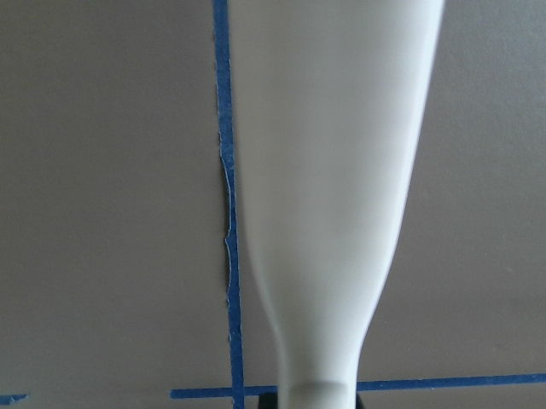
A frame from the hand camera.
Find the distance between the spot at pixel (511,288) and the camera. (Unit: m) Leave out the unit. 0.322
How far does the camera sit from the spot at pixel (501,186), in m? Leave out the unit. 0.298
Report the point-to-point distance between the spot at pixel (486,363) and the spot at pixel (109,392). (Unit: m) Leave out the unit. 0.327
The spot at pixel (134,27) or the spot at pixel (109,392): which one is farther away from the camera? spot at pixel (109,392)
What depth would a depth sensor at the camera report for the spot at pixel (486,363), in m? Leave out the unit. 0.342
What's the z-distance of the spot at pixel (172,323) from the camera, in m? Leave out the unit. 0.322
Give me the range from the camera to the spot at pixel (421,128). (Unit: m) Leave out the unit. 0.283
